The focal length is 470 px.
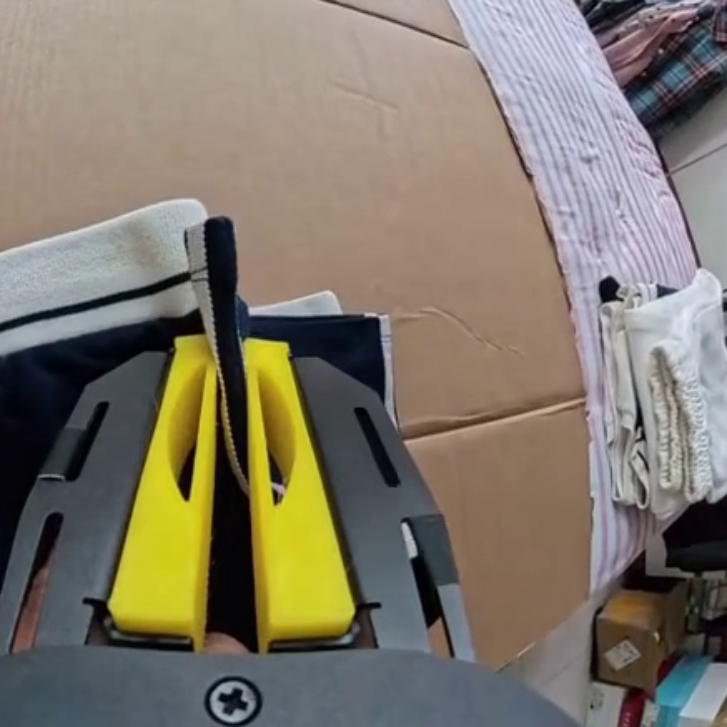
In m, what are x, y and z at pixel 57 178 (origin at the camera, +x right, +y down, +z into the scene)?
(-0.281, -0.179, 0.355)

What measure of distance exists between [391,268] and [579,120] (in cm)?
94.0

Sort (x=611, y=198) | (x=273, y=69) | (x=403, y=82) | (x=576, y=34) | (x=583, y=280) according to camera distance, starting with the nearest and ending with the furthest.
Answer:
(x=273, y=69), (x=403, y=82), (x=583, y=280), (x=611, y=198), (x=576, y=34)

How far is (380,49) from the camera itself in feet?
2.195

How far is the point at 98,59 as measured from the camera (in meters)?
0.399

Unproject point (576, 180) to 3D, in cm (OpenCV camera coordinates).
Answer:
(50.4, -39.4, 99.3)

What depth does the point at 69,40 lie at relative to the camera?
1.248ft

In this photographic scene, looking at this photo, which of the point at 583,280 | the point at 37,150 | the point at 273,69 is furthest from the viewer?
the point at 583,280

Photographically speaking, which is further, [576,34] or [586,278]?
[576,34]

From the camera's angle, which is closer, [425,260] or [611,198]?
[425,260]

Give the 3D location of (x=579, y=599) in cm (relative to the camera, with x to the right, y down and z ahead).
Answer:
(39.1, 39.1, 72.7)

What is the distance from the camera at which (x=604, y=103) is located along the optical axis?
1.283 metres

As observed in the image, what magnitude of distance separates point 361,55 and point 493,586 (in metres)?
0.775

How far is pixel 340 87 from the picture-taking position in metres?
0.593

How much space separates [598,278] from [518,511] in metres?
0.552

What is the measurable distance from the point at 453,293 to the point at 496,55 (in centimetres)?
68.5

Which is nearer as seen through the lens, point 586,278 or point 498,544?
point 498,544

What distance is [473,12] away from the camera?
3.074 ft

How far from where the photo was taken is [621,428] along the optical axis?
83.6cm

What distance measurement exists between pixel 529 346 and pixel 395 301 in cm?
25.5

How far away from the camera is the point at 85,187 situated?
37.1 cm

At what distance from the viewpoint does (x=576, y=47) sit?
1.311 m

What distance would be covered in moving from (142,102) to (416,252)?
376 millimetres
